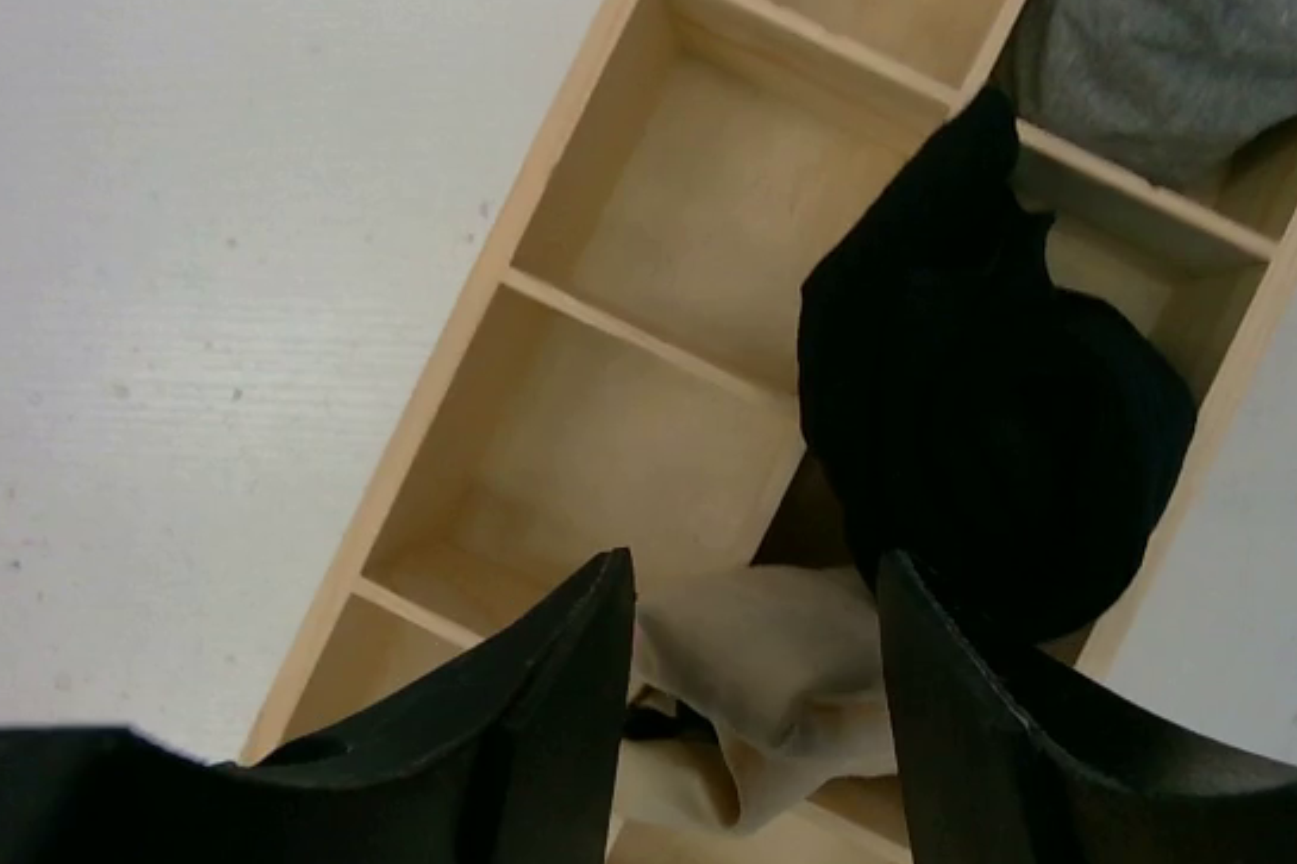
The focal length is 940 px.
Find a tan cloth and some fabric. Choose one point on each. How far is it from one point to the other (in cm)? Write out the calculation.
Tan cloth: pixel (767, 650), depth: about 14.8 cm
Fabric: pixel (998, 434), depth: about 15.9 cm
Offset in the image plane: about 5.2 cm
Depth offset = 15.9 - 14.8 = 1.1 cm
Distance = sqrt(offset in the image plane^2 + depth offset^2) = sqrt(5.2^2 + 1.1^2) = 5.3 cm
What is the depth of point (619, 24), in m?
0.197
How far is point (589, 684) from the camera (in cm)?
10.5
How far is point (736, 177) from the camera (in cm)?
24.4
